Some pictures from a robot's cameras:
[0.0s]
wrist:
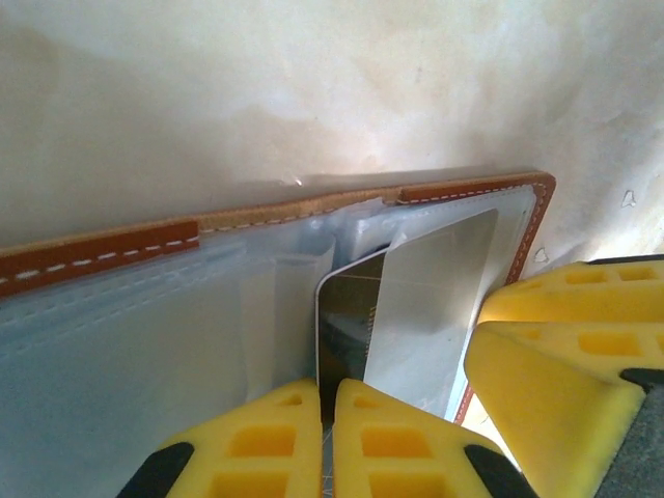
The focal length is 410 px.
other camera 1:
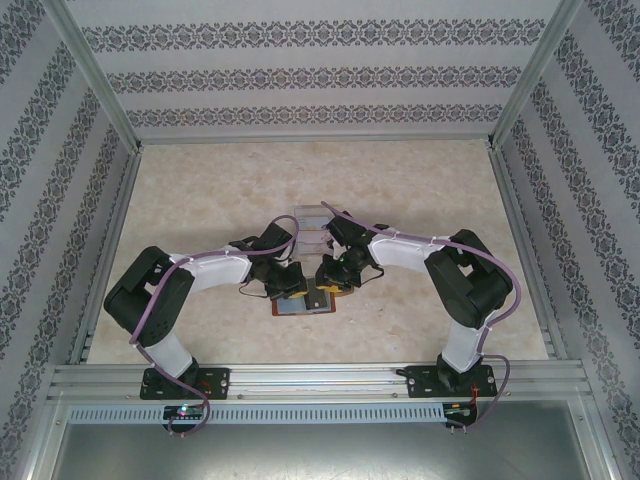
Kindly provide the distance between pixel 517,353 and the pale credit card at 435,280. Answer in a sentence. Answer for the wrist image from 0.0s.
As the crow flies, pixel 517,353 to the pale credit card at 435,280 is 0.024 m.
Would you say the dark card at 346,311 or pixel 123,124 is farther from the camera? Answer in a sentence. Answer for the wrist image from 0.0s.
Between the dark card at 346,311 and pixel 123,124, the one lying at greater depth is the dark card at 346,311.
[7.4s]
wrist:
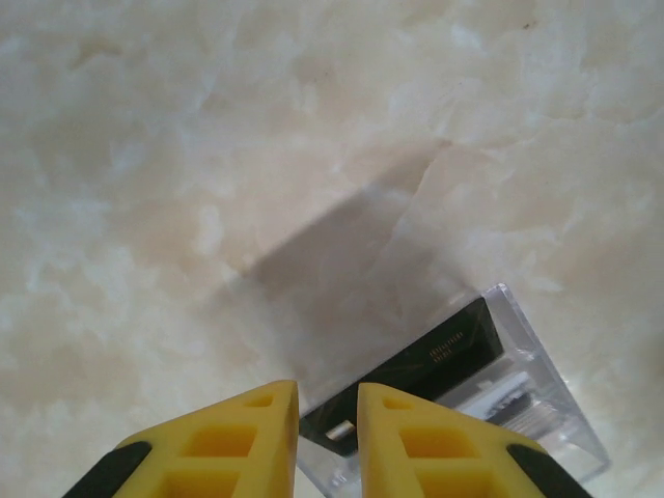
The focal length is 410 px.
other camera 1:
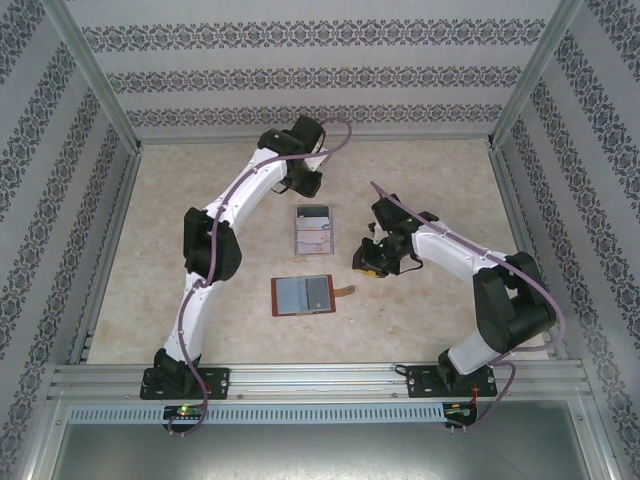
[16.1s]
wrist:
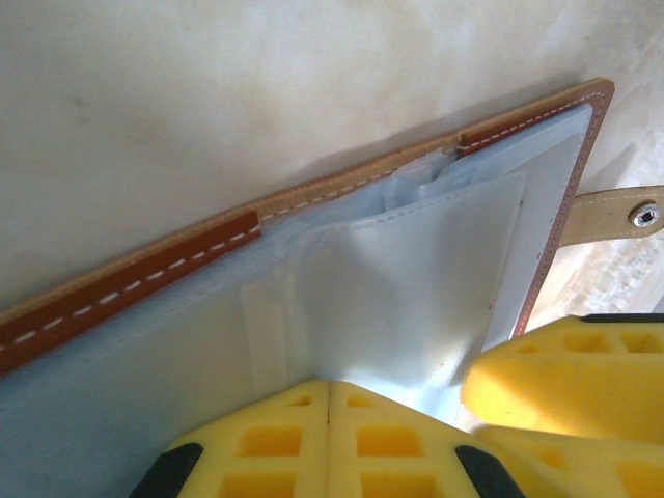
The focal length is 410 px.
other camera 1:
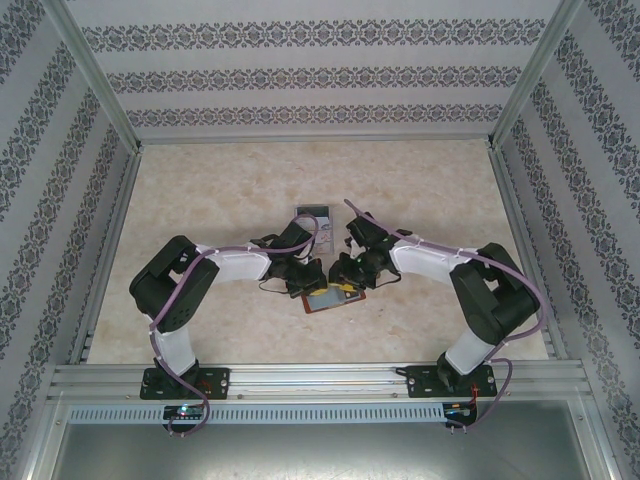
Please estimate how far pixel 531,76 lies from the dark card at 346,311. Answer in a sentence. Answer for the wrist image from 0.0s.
The distance of pixel 531,76 from the dark card at 346,311 is about 0.069 m.
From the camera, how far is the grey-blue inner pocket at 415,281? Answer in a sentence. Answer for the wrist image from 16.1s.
From where the picture was taken, the grey-blue inner pocket at 415,281 is about 0.092 m away.
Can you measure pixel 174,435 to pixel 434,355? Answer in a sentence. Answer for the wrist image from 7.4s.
A straight line from pixel 174,435 to pixel 434,355 would be 0.109 m long.
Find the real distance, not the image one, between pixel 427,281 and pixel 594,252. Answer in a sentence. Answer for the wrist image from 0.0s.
The 3D distance between pixel 427,281 and pixel 594,252 comes to 0.111 m.
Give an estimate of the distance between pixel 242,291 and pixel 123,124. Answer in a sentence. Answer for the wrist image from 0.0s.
The Euclidean distance from pixel 242,291 to pixel 123,124 measures 0.033 m.
